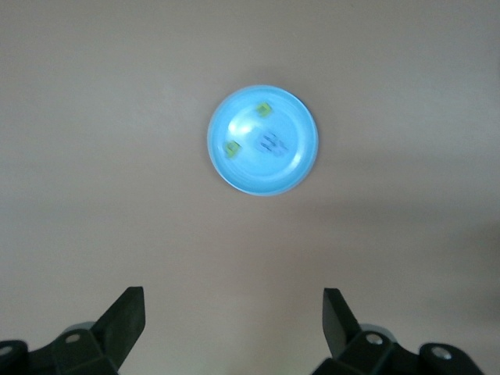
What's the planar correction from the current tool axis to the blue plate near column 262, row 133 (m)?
Right 0.029 metres, up 0.135 metres.
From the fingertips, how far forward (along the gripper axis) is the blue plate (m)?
0.422 metres.
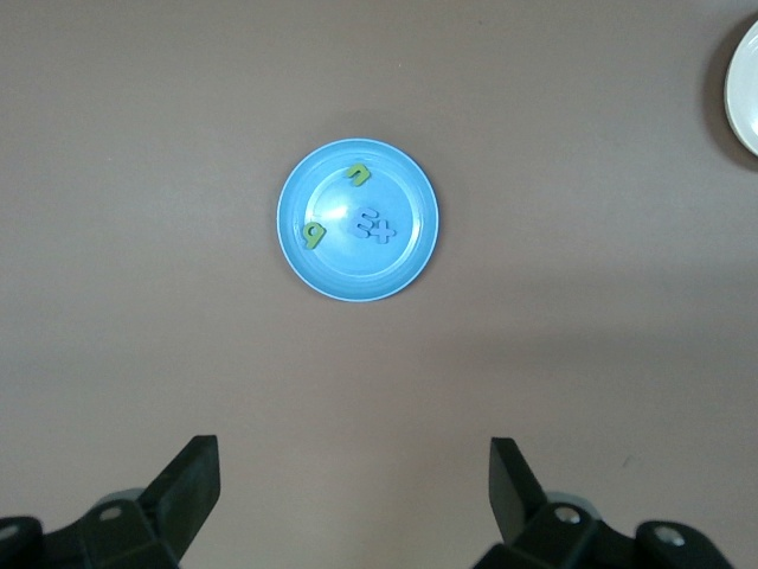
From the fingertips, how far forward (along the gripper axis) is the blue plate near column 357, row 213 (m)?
0.429 metres.
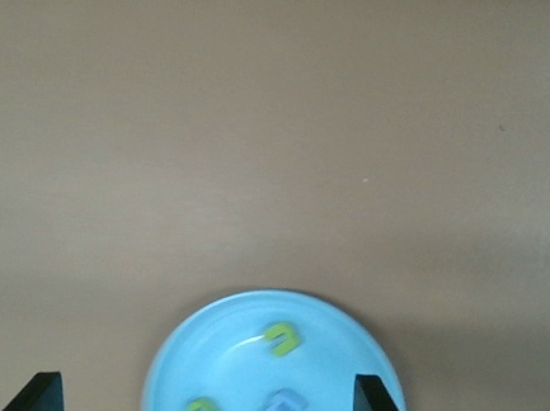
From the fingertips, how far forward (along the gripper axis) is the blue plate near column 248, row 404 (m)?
0.222 metres.
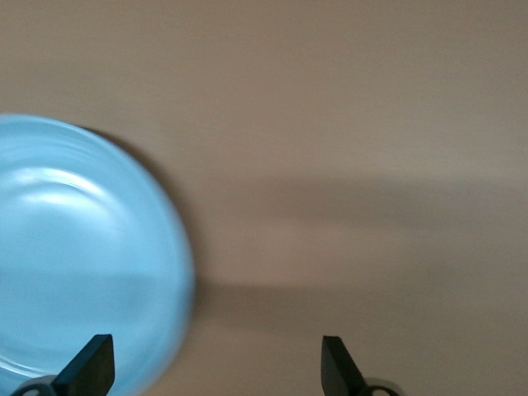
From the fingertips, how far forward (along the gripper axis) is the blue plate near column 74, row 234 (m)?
0.075 metres.
